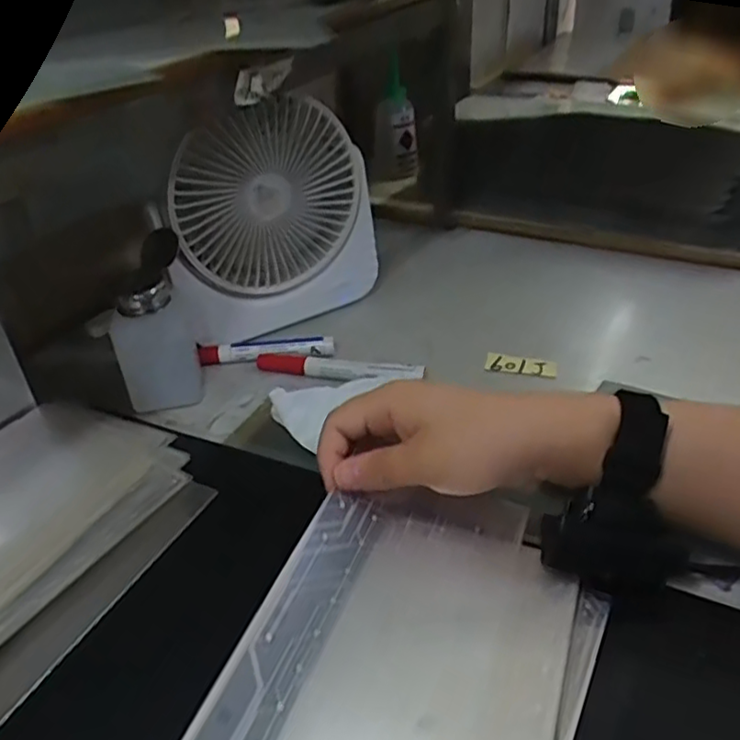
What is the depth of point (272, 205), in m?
0.523
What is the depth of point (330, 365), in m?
0.523
